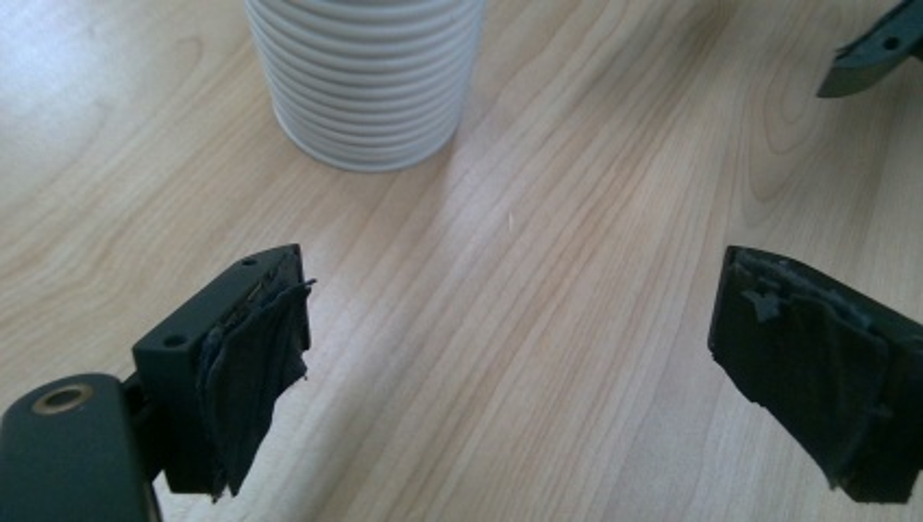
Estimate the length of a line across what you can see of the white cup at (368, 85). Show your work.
Actual span ≈ 6.2 cm
Edge pixels: (271, 85), (466, 85)
Span in pixels = 466 − 271 = 195 px
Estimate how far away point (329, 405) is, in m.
0.135
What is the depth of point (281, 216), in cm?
15.8
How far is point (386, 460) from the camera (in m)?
0.131
